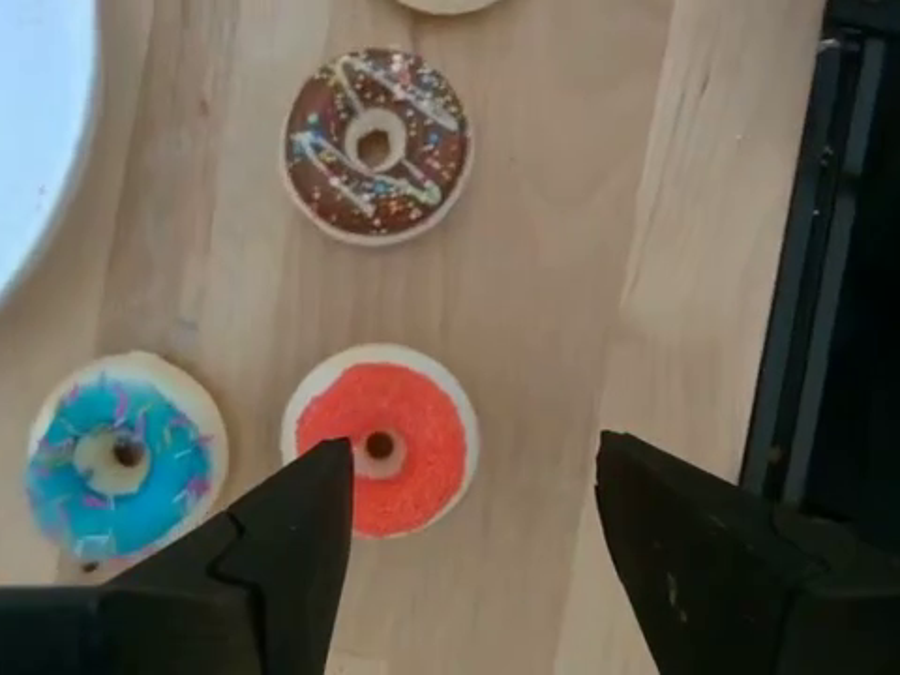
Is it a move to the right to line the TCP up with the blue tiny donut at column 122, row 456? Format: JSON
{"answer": false}
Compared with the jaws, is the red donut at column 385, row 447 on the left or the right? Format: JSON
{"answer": "left"}
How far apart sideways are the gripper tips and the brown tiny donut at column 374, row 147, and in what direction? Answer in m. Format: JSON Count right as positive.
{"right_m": -0.021}
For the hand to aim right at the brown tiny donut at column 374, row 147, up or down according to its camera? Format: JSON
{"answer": "up"}
